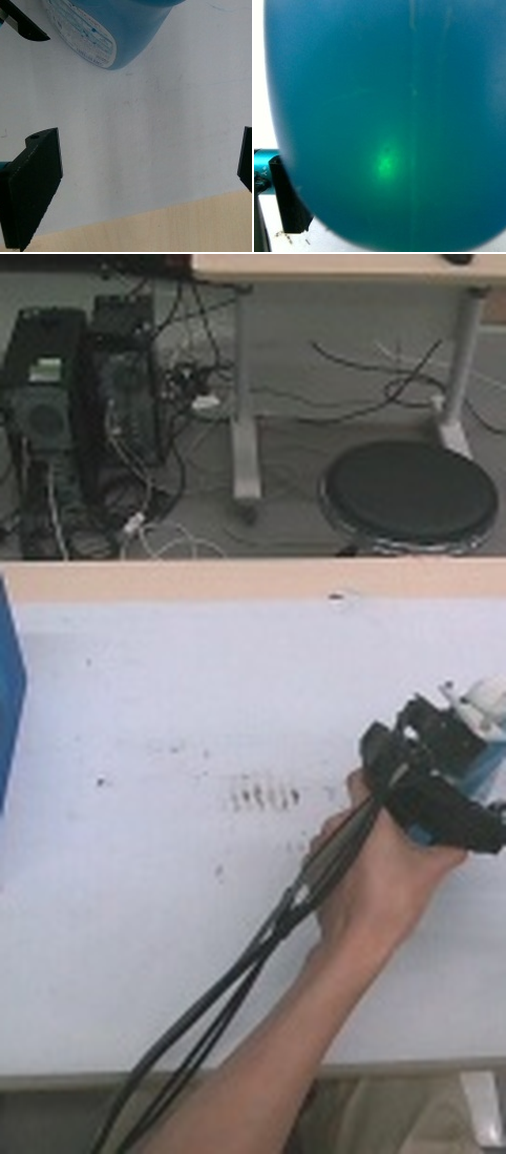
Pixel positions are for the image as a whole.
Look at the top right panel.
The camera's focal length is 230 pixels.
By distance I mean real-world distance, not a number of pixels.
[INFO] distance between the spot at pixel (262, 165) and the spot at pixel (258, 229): 3.3 cm.
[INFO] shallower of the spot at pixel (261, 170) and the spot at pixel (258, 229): The spot at pixel (258, 229).
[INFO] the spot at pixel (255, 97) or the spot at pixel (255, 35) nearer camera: The spot at pixel (255, 97).
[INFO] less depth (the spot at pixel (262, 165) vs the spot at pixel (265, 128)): The spot at pixel (262, 165).
